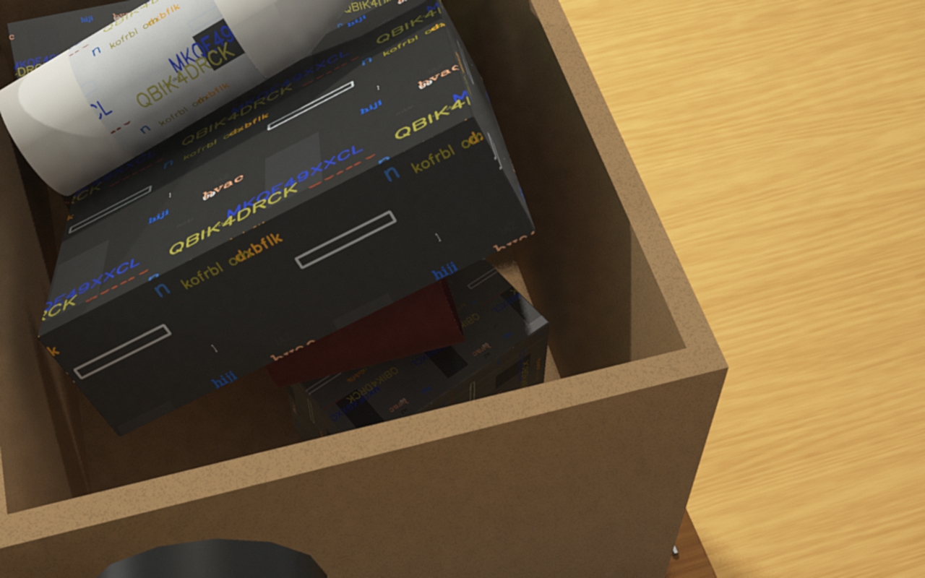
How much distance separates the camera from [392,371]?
2.375 feet

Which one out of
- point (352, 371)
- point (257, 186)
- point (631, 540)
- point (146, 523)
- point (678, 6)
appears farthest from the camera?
point (678, 6)

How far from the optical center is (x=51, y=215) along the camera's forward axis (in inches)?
34.50

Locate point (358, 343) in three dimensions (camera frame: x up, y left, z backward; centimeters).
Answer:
(-2.7, 5.1, -68.2)

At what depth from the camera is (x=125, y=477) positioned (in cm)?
77.1

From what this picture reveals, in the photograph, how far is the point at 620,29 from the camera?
2121 mm

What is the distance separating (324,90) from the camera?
65.6cm

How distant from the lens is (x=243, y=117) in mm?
677

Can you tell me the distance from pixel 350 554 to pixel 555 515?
9.6 cm

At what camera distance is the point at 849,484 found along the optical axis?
5.495 ft

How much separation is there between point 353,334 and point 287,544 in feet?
0.44

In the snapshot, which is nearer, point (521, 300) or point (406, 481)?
point (406, 481)

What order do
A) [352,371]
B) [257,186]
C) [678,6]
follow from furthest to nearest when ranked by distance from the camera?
[678,6], [352,371], [257,186]

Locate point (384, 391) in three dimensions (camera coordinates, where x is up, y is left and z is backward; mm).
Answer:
(-53, 41, -717)

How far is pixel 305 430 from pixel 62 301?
0.648 ft

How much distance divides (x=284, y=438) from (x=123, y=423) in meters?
0.18

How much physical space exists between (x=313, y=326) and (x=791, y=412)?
1.23 meters

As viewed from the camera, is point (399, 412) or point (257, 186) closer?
point (257, 186)

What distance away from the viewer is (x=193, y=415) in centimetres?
79.4

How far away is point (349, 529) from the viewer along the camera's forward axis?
0.58 meters

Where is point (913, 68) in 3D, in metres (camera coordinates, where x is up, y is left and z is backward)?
(0.331, -0.678, -2.074)
